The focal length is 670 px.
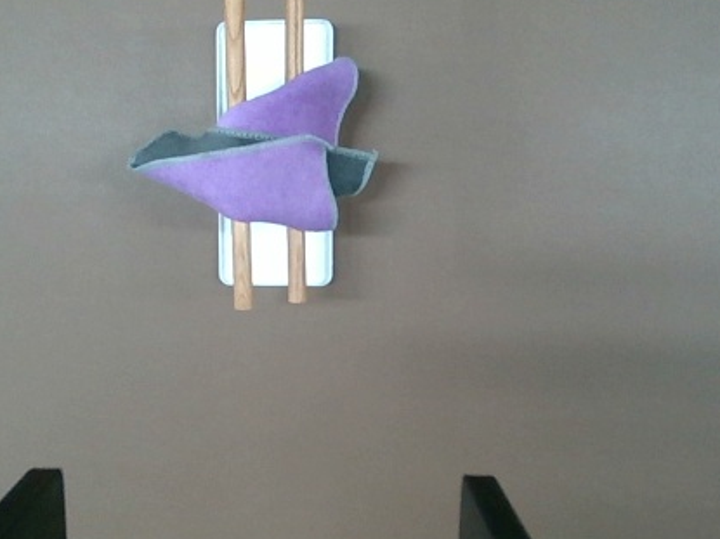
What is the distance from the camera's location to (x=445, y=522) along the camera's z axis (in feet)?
2.157

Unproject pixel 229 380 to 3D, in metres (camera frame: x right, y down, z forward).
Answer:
(-0.126, 0.107, 0.641)

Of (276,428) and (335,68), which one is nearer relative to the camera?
(335,68)

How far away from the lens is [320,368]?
0.640 meters

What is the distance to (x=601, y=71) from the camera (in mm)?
611

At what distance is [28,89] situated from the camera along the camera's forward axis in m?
0.606

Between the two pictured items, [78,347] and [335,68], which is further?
[78,347]

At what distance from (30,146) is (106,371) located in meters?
0.228

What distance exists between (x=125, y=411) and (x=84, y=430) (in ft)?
0.156

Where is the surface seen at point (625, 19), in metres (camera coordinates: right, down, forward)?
(0.233, -0.221, 0.606)

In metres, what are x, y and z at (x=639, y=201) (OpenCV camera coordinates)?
(0.251, -0.061, 0.625)

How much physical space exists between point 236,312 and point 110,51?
0.891 ft

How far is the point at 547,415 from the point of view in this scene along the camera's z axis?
0.647 metres

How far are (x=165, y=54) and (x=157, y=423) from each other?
0.352 metres

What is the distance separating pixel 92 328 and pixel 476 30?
1.487ft

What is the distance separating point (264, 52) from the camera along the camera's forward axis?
23.55 inches

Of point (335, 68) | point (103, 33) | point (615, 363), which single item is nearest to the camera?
point (335, 68)

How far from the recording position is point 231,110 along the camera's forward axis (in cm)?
48.1

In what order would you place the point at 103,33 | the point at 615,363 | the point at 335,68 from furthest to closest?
the point at 615,363 > the point at 103,33 > the point at 335,68

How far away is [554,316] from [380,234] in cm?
17.7

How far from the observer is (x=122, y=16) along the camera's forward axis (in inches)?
23.62

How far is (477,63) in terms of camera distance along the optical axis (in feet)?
1.998

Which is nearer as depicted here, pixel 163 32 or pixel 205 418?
pixel 163 32
